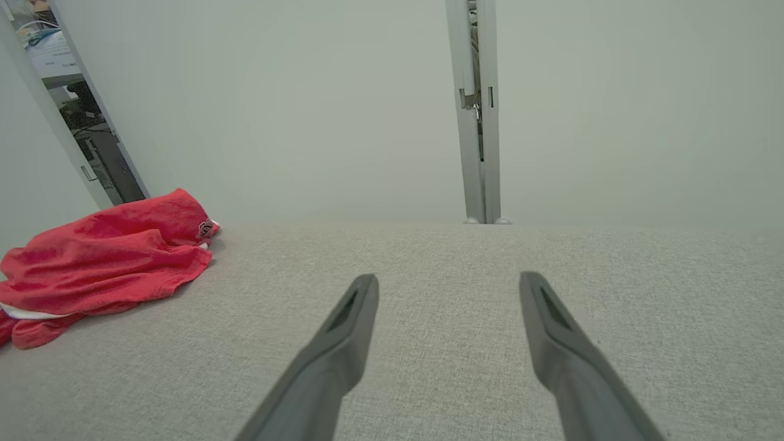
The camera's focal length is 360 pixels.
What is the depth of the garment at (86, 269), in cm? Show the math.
True size ~ 10.2 cm
Edges: (69, 224), (103, 314)
Apparent size = sqrt((103 - 69)**2 + (314 - 224)**2) = 96 px
Depth = focal length * true size / apparent size = 360 * 10.2 / 96 = 38.2 cm
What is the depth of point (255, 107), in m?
0.801
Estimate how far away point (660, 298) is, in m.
0.298
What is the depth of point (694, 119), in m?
0.582
